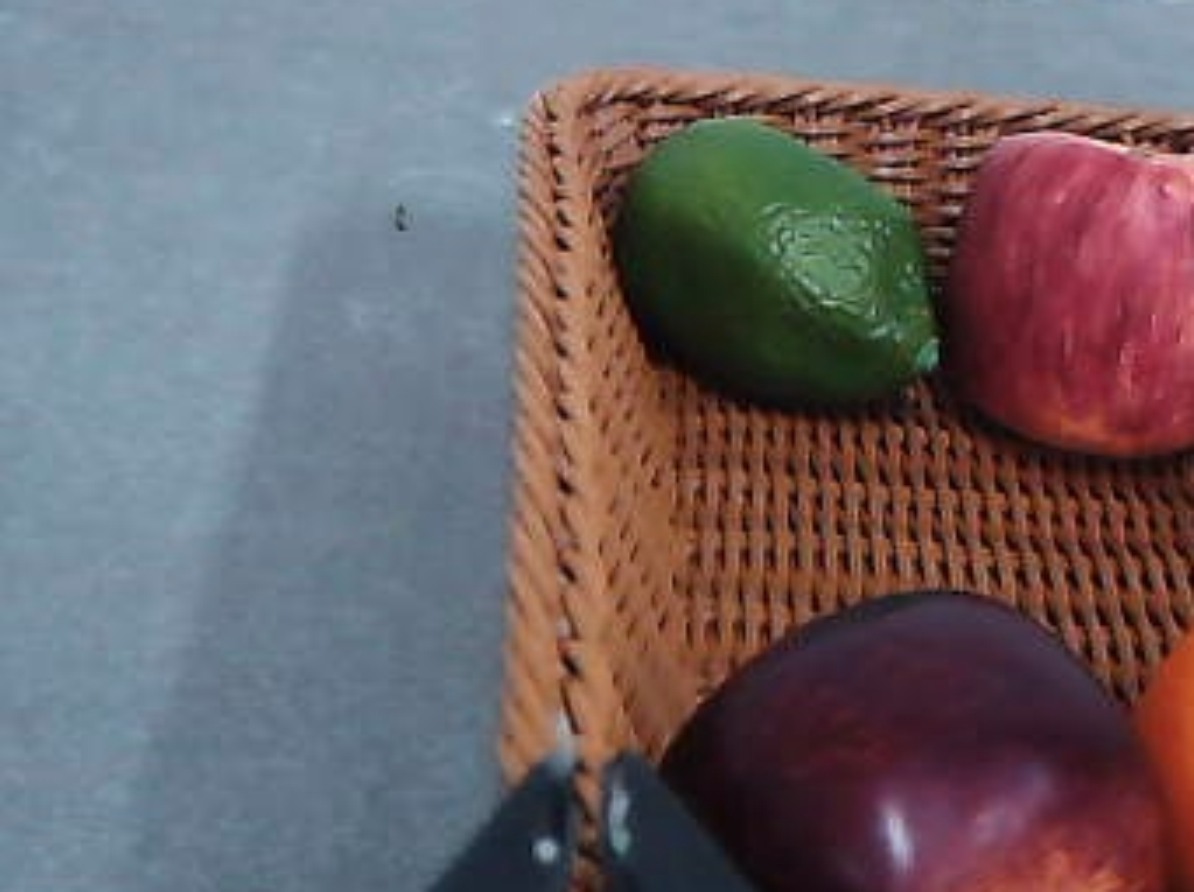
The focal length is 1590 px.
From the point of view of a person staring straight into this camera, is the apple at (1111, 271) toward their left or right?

Left.

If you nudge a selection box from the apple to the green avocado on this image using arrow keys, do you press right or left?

Left.

